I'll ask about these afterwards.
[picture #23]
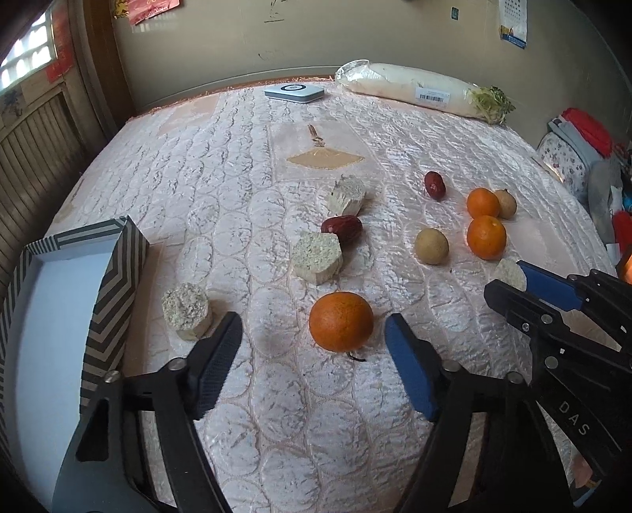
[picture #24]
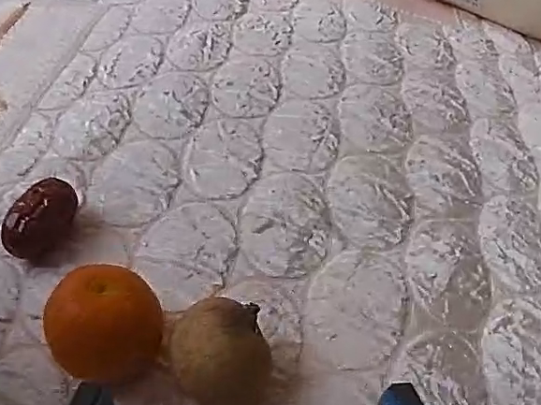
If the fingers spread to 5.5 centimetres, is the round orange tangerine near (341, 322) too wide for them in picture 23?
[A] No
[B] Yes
A

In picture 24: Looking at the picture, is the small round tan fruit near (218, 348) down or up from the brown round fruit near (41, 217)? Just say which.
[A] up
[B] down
B

